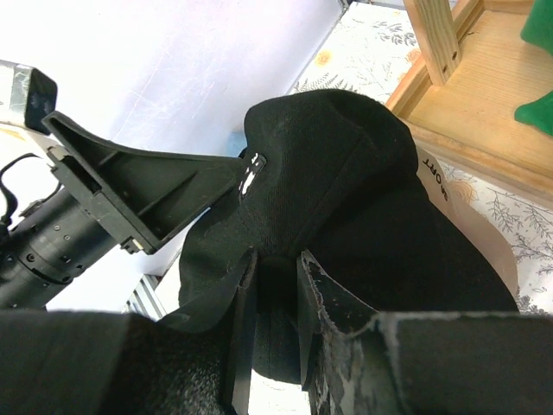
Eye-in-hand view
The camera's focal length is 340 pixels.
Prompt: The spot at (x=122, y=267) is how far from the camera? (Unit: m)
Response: The depth is 0.711 meters.

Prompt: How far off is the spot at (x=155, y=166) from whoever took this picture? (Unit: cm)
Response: About 21.9 centimeters.

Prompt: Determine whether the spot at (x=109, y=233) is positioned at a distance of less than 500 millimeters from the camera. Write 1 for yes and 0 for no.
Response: 1

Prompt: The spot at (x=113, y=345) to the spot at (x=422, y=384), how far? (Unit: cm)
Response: Estimated: 2.9 centimeters.

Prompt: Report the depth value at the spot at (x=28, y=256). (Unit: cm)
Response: 22.8 centimeters, roughly.

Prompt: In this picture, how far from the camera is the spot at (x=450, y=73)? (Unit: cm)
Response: I'd estimate 47.6 centimeters.

